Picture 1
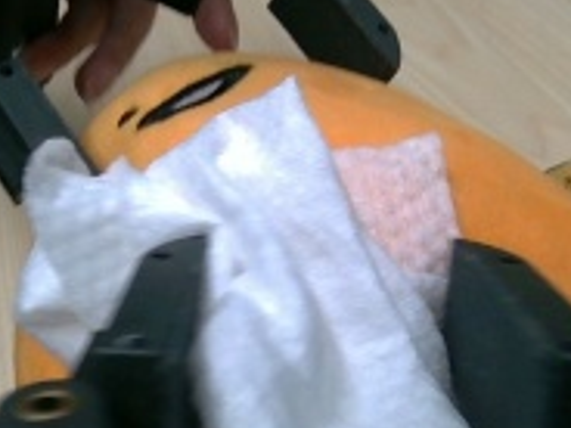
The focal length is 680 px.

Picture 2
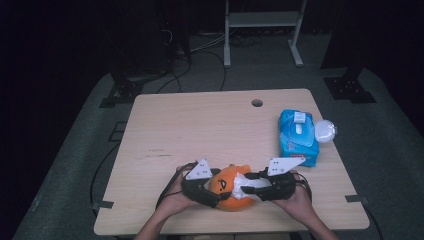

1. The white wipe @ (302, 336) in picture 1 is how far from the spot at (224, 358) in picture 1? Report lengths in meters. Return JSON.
{"value_m": 0.010}
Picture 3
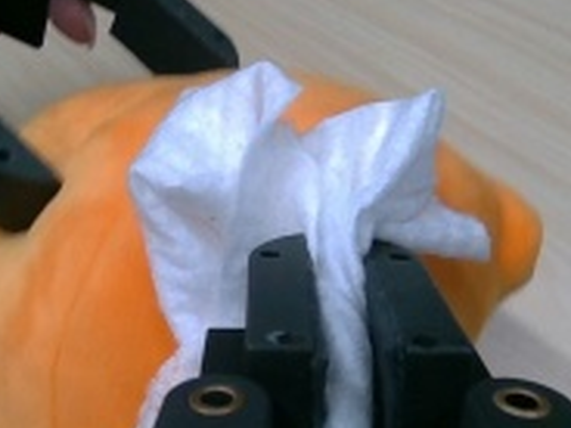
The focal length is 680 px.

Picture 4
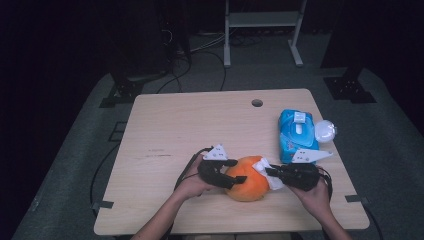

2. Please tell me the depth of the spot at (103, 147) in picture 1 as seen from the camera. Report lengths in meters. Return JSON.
{"value_m": 0.136}
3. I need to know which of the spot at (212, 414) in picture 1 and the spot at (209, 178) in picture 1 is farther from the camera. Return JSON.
{"value": "spot at (209, 178) in picture 1"}
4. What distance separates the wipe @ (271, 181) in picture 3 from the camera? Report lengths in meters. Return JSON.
{"value_m": 0.108}
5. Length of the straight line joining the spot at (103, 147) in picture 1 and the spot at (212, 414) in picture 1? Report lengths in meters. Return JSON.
{"value_m": 0.077}
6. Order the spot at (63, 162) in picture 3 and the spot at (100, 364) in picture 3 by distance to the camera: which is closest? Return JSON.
{"value": "spot at (100, 364) in picture 3"}
